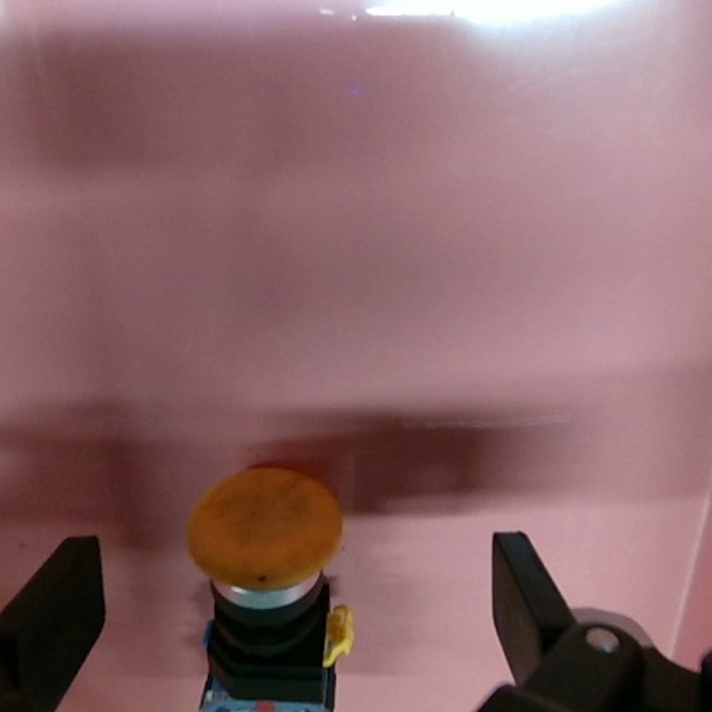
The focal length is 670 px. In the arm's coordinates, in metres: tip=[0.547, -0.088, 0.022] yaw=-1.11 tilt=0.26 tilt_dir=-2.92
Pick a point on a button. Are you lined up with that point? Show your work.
Button: pixel (268, 551)
Where the gripper would land: (298, 548)
Gap right in the picture ≈ -0.007 m
Gap up in the picture ≈ 0.001 m
Picture right, in the arm's axes = (cos(yaw), sin(yaw)) = (cos(-1.11), sin(-1.11)) = (0.445, -0.896)
Picture up, in the arm's axes = (-sin(yaw), cos(yaw)) = (0.896, 0.445)
Move = gap right × picture right + gap up × picture up = -0.007 × (0.445, -0.896) + 0.001 × (0.896, 0.445) = (-0.002, 0.007) m
Goal = tip + move = (0.547, -0.088) + (-0.002, 0.007) = (0.545, -0.081) m
Distance to move = √((-0.002)² + 0.007²) = 0.007 m
Lined up (within 0.02 m)? 0.007 < 0.02, so yes
